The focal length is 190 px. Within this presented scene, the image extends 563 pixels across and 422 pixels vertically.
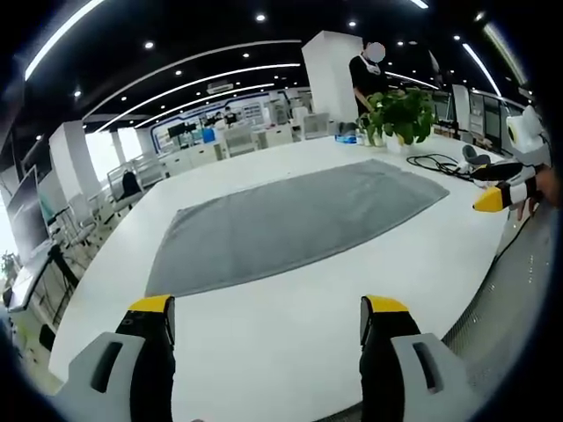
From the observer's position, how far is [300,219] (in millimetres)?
360

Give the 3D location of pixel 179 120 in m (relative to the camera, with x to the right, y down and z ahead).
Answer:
(-3.511, -3.364, 5.454)

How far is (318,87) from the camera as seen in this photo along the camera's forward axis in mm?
3153

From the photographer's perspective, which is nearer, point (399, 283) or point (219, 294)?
point (399, 283)

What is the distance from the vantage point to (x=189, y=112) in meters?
5.524

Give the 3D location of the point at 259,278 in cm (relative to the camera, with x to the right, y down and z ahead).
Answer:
(-2.3, 9.0, 25.0)

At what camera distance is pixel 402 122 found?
54.1cm

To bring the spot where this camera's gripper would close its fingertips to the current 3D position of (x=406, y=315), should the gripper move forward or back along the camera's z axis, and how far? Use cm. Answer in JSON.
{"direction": "back", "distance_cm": 5.5}

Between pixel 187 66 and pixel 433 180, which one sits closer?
pixel 433 180

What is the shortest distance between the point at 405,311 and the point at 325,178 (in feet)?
1.562

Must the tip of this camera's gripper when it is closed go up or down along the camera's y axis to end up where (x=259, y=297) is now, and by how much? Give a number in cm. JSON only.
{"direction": "down", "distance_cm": 5.6}

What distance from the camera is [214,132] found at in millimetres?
3036

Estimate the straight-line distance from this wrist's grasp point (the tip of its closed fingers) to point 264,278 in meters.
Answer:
0.131

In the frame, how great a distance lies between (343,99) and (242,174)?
3.106 meters

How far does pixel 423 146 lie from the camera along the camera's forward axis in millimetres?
749

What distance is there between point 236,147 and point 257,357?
276.0 cm

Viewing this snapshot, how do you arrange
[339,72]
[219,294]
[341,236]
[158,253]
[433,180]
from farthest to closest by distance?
1. [339,72]
2. [433,180]
3. [158,253]
4. [341,236]
5. [219,294]

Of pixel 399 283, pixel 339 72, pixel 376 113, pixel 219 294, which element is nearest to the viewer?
pixel 399 283

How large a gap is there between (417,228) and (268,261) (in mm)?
269

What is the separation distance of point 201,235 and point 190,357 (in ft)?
0.857

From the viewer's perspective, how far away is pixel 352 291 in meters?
0.201

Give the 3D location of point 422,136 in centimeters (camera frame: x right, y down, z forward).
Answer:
(61.6, -32.6, 55.2)

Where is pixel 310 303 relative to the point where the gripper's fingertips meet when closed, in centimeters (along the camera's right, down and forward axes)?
(4.2, 5.5, 7.6)

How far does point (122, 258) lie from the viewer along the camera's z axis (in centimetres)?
34.4

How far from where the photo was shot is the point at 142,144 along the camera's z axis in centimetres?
522.4

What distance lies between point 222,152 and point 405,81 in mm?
6072
